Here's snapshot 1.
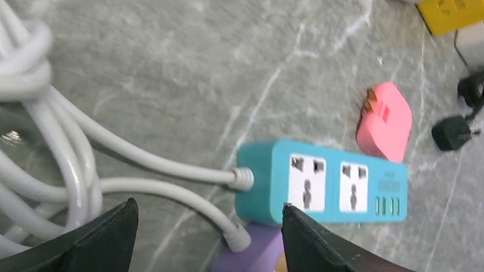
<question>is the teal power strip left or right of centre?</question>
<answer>right</answer>
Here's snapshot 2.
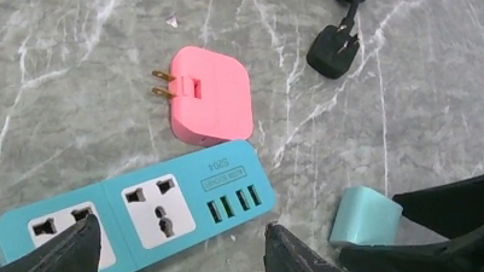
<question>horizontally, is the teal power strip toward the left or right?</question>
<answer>left</answer>
